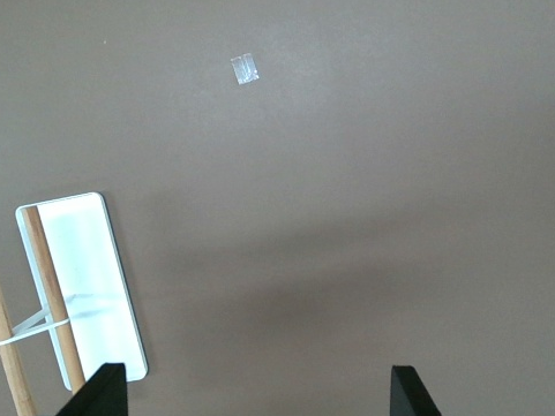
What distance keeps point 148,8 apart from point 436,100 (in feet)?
1.118

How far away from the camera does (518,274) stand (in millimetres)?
527

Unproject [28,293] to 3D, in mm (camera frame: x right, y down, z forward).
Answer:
(-308, 106, 558)

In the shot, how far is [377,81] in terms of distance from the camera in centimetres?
50.1

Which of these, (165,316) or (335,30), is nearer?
(335,30)

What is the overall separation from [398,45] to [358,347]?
36.0 cm

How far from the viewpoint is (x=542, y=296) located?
530 mm

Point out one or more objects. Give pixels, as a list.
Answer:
- small clear scrap (245, 68)

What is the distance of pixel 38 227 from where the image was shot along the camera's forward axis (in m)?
0.442

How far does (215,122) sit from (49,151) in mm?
200

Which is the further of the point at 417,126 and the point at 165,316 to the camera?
the point at 165,316

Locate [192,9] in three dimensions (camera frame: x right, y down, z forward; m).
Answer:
(-0.095, -0.222, 0.498)

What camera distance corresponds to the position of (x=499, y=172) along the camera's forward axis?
0.510 meters

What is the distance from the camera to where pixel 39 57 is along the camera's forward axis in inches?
20.21

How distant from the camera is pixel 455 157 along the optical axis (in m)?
0.509

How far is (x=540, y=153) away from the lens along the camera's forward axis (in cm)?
50.4

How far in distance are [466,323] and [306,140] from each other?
296 millimetres
